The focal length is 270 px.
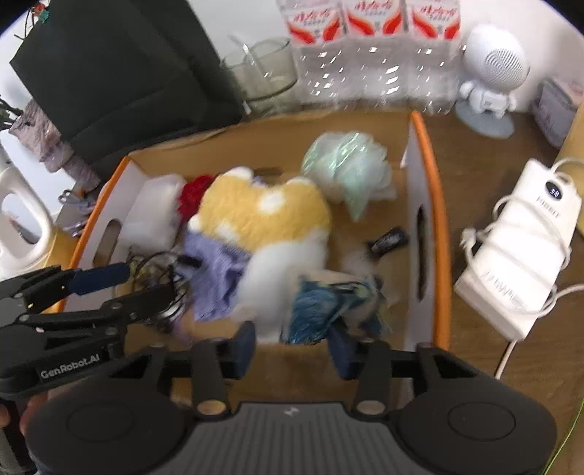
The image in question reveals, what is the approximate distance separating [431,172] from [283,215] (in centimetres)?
10.2

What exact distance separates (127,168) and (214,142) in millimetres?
129

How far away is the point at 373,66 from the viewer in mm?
228

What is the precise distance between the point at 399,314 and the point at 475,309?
0.205ft

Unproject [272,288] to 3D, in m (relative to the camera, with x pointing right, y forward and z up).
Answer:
(-0.013, 0.171, -0.016)

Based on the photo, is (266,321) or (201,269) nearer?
(266,321)

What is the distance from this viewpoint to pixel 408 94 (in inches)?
10.58

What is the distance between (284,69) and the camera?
25.6 cm

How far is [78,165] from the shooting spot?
35.9 cm

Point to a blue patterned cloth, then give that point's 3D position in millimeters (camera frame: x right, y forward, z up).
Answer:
[329,303], at (20, 144, -22)

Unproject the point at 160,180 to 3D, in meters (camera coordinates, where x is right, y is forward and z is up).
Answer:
(-0.149, 0.271, 0.093)

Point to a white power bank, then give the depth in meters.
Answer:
(522, 249), 0.143 meters

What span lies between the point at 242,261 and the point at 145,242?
0.414ft

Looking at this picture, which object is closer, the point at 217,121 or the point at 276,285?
the point at 276,285

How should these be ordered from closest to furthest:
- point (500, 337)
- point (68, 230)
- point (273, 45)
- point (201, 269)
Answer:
point (500, 337) → point (201, 269) → point (273, 45) → point (68, 230)

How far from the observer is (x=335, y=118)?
0.662 feet

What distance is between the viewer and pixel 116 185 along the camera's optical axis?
0.874 feet

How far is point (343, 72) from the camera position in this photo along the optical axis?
24.3 cm

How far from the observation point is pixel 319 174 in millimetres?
199
